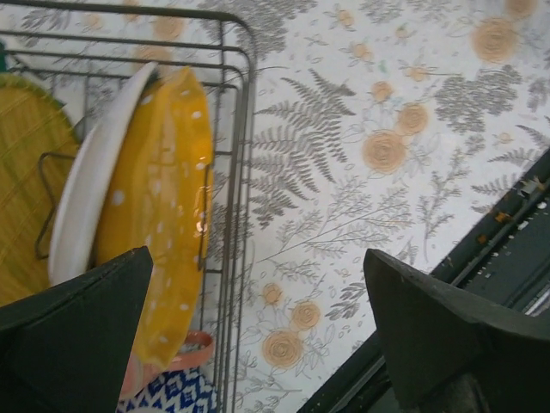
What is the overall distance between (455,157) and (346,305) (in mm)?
177

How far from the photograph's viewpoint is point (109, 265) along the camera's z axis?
117 millimetres

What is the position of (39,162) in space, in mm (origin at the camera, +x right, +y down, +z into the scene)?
(-189, -35, 285)

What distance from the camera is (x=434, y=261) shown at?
364 mm

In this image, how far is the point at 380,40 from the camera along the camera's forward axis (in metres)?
0.353

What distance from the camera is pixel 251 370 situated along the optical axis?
0.364 m

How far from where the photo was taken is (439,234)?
0.363 meters

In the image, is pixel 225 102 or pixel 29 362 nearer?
pixel 29 362

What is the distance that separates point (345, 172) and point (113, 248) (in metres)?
0.226

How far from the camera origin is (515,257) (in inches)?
14.35

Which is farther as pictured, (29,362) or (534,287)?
(534,287)

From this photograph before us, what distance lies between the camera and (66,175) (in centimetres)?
31.5

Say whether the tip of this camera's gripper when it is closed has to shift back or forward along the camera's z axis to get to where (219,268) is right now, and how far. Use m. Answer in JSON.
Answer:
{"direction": "forward", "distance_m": 0.209}

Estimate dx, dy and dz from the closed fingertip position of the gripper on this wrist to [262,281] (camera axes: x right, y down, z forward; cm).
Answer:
(-0.4, 5.3, 21.1)

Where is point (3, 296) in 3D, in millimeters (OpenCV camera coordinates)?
(-198, 66, 258)

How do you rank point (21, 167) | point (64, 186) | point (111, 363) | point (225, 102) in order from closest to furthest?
point (111, 363), point (21, 167), point (64, 186), point (225, 102)

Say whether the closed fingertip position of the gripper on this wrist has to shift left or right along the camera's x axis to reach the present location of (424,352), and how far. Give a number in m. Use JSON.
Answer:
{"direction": "right", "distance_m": 0.047}

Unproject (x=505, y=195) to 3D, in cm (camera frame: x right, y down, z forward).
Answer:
(22.2, -1.0, 36.3)

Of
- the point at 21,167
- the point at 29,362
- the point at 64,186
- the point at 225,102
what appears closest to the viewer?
the point at 29,362

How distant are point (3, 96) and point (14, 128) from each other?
2.5 cm

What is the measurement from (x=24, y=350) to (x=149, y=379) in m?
0.216

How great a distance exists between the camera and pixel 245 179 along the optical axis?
355 millimetres

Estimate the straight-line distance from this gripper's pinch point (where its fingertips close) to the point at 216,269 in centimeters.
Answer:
21.9

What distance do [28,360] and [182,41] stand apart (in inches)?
13.29

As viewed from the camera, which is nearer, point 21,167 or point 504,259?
point 21,167

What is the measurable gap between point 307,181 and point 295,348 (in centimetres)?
16.4

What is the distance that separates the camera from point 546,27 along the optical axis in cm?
35.7
